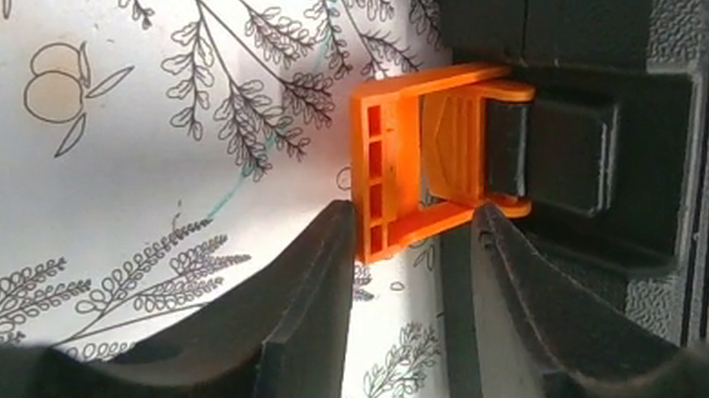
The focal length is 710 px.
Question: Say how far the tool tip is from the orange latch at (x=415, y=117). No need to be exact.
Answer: 2 cm.

